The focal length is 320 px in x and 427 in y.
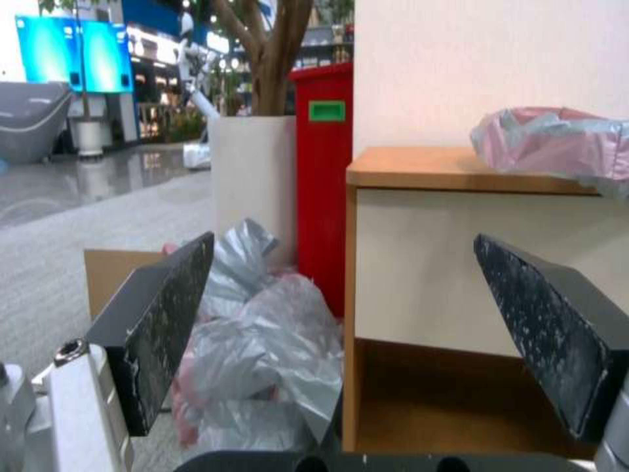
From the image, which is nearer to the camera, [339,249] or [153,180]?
[339,249]

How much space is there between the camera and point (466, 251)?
14.02 inches

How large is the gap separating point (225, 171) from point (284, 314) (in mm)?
540

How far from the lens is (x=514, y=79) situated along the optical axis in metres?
0.618

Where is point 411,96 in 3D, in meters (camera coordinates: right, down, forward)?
(0.199, -0.214, 0.660)

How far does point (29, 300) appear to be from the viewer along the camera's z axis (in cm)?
115.6

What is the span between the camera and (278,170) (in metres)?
0.983

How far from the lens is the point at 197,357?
1.734ft

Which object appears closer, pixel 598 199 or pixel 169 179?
pixel 598 199

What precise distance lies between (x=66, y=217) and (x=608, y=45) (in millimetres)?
2684

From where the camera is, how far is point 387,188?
0.360 meters

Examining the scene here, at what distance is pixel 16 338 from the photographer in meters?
0.945

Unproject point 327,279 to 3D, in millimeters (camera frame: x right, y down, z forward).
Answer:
(35, 95, 913)

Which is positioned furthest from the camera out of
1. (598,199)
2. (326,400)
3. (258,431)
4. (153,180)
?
(153,180)

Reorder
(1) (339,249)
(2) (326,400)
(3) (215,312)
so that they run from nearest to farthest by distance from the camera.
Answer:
(2) (326,400) < (3) (215,312) < (1) (339,249)

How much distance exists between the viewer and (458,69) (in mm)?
634

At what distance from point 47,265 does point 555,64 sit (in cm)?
188.9

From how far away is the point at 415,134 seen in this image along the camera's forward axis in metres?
0.672

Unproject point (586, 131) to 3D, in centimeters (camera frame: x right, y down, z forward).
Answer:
(22.6, -6.4, 26.5)

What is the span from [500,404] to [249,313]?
1.652 feet

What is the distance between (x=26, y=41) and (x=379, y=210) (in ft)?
18.502

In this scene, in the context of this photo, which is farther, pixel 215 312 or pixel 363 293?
pixel 215 312

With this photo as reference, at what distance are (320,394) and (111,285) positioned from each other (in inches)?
27.71
